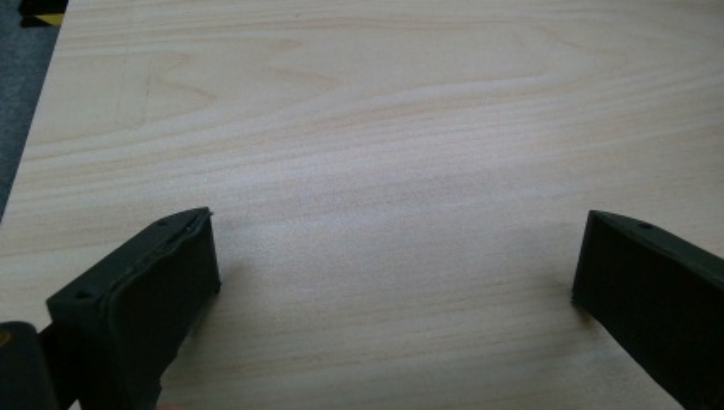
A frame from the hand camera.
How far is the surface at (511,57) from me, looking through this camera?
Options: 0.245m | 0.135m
0.135m

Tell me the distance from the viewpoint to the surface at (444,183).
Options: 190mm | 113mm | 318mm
113mm

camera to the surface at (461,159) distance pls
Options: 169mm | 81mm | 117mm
117mm

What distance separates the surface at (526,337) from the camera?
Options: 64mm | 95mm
95mm

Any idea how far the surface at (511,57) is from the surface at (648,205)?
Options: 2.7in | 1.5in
2.7in

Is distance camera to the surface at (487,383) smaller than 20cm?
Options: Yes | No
Yes

